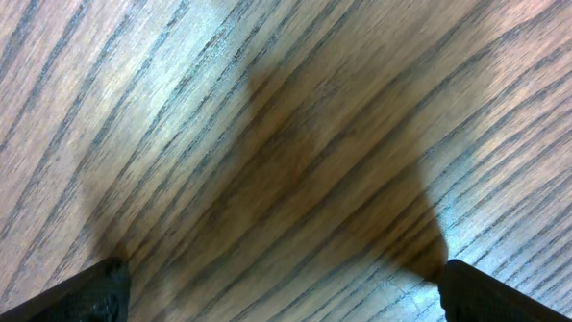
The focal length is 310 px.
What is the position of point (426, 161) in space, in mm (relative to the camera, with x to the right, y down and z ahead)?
(40, 0, 88)

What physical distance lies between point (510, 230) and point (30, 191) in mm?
144

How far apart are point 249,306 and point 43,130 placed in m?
0.08

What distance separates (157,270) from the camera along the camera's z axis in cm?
9.8

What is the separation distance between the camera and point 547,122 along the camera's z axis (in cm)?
8.5

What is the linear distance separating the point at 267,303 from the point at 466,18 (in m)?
0.10

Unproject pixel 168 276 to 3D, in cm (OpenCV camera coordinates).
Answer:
(-3.7, 3.6, 9.9)

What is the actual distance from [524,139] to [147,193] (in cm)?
10.9

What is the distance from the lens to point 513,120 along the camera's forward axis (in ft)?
0.28

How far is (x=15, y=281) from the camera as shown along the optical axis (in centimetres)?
9.9

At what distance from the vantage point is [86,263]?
0.10 metres

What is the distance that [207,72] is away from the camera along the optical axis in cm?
8.2

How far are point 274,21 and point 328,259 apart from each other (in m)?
0.07

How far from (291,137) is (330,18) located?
0.03 metres

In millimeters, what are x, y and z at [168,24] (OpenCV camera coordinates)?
(-30, -35, 79)

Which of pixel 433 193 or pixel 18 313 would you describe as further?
pixel 433 193

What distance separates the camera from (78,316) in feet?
0.24

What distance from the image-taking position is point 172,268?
9.8cm

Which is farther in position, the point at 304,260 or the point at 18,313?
the point at 304,260

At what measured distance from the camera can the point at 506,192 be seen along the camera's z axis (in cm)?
9.1

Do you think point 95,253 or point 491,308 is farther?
point 95,253
